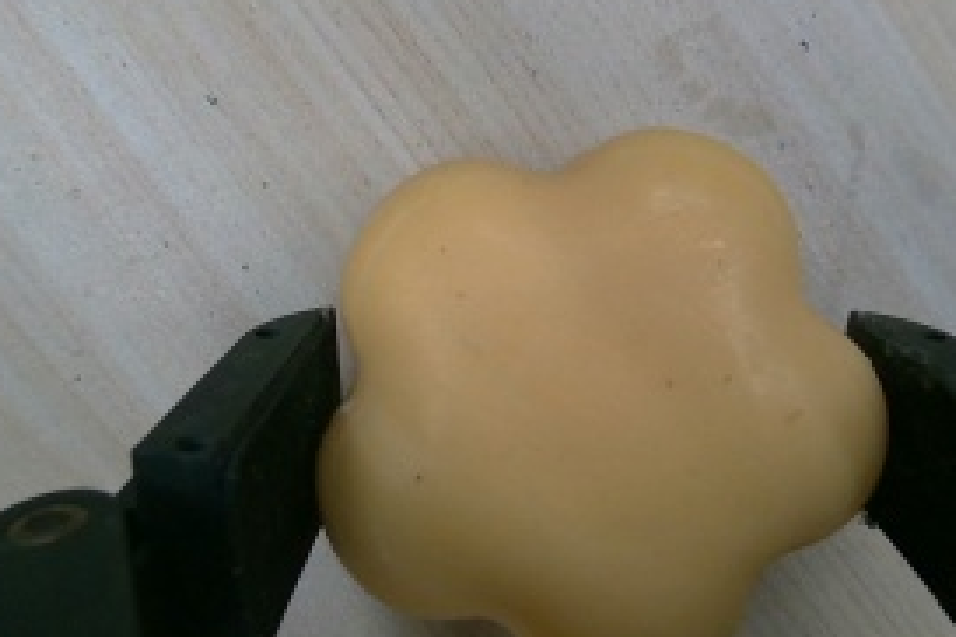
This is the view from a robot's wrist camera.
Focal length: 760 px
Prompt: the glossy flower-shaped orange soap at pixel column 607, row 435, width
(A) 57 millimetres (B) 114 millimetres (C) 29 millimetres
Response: A

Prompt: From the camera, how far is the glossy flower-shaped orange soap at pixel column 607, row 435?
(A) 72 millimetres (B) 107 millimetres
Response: A

